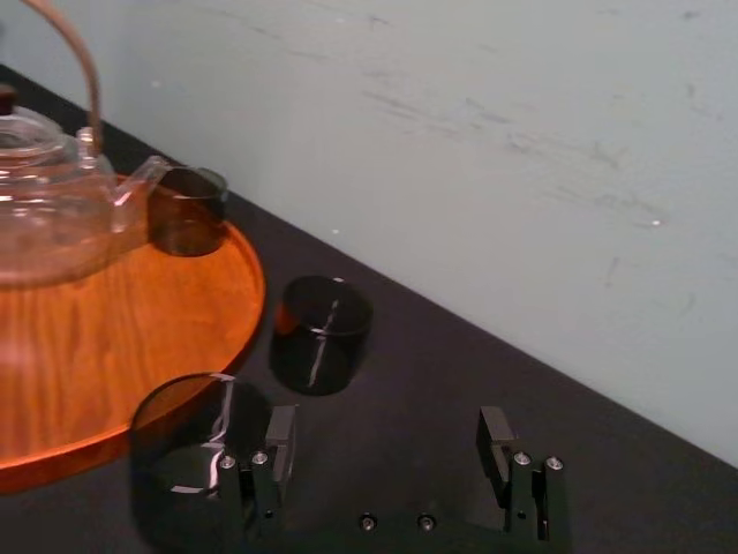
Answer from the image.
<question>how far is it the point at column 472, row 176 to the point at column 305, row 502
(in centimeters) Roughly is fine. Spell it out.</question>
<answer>thirty centimetres</answer>
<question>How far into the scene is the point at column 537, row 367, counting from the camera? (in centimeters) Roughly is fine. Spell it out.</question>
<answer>forty-two centimetres</answer>
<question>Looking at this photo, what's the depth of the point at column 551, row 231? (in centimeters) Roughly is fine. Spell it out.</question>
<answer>forty centimetres</answer>
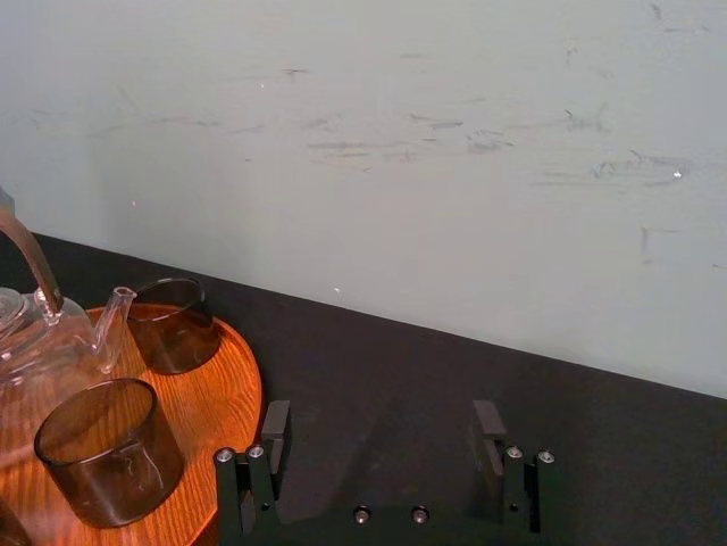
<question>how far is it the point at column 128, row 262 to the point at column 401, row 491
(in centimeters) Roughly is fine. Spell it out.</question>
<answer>fifty-one centimetres</answer>
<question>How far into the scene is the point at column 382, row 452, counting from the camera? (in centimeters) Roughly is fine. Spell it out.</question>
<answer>thirty centimetres</answer>
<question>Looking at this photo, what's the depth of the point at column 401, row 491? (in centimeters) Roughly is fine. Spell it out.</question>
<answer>twenty-seven centimetres</answer>
